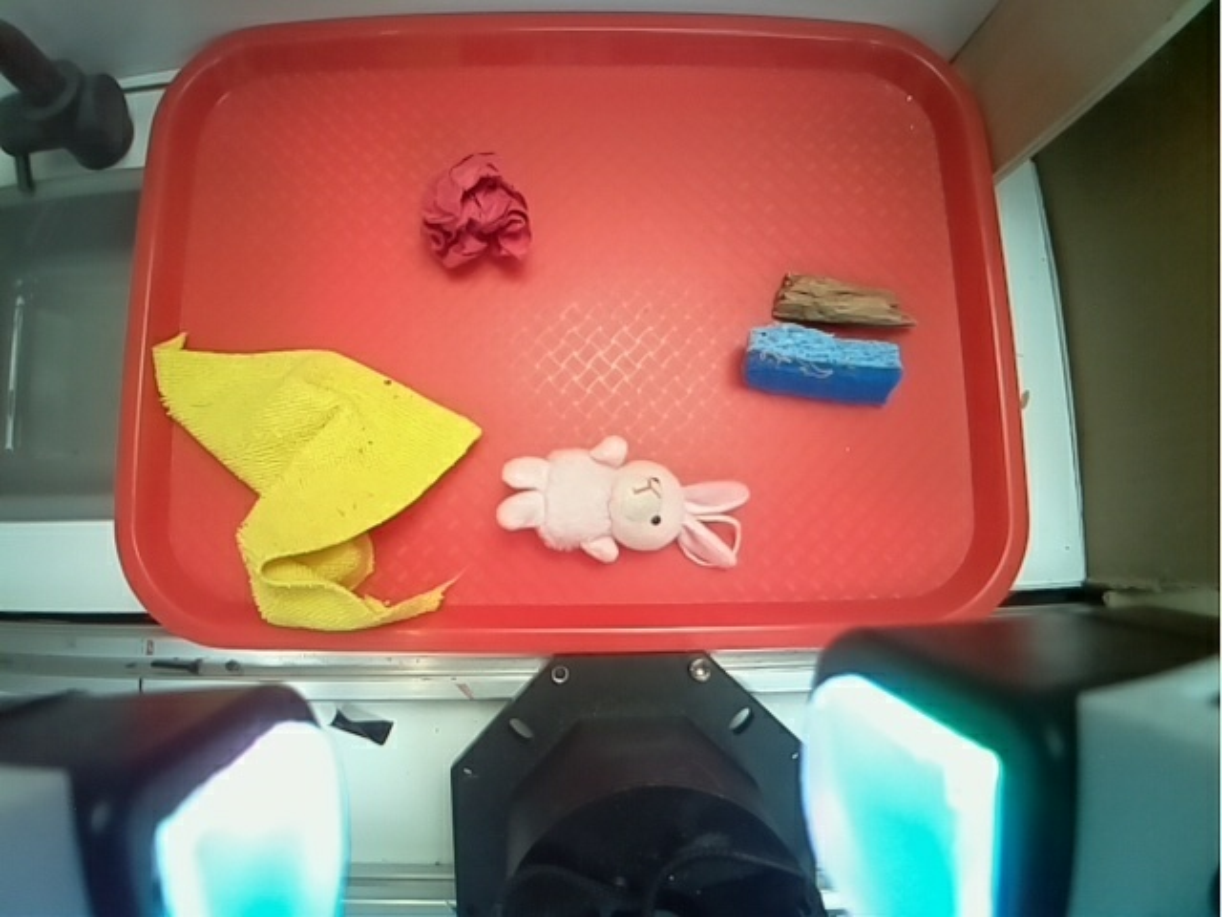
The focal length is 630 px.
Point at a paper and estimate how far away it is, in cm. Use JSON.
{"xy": [474, 213], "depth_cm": 28.9}
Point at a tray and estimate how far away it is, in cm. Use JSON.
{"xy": [573, 619], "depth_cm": 27.3}
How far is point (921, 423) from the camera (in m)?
0.299
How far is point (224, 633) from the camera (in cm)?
26.6
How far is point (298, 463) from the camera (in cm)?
26.9
